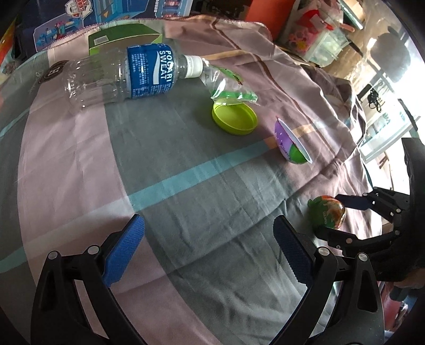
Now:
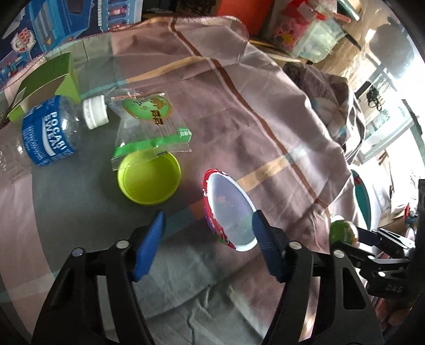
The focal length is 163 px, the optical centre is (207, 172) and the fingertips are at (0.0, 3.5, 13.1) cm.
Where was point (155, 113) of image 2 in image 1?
[236, 77]
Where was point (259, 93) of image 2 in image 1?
[288, 82]
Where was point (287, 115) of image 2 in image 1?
[308, 100]
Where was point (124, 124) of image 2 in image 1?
[217, 78]
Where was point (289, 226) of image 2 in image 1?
[322, 167]
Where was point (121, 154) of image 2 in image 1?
[218, 96]
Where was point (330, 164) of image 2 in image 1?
[341, 137]
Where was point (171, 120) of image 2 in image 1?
[245, 85]
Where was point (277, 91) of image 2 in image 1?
[300, 83]
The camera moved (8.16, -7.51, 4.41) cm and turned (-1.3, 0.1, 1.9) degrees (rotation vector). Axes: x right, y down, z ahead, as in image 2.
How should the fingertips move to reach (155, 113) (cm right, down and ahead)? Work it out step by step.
Match in image 1: (236, 77)
Lens distortion: too large to triangulate
Depth by eye ≈ 14.1 cm
Right of the camera ≈ -4.9 cm
Down from the camera ≈ -5.5 cm
From the fingertips = (right, down, depth) − fingertips = (-4.9, -5.5, 14.1) − (0.0, 3.5, 13.1) = (-4.9, -9.0, 1.0) cm
Between the fingers? no
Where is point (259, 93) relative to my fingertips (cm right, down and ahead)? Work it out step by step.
Match in image 1: (288, 82)
Lens distortion: too large to triangulate
Depth by eye ≈ 22.3 cm
Right of the camera ≈ 8.0 cm
Down from the camera ≈ -12.3 cm
From the fingertips = (right, down, depth) − fingertips = (8.0, -12.3, 22.3) − (0.0, 3.5, 13.1) = (8.0, -15.8, 9.2) cm
Between the fingers? no
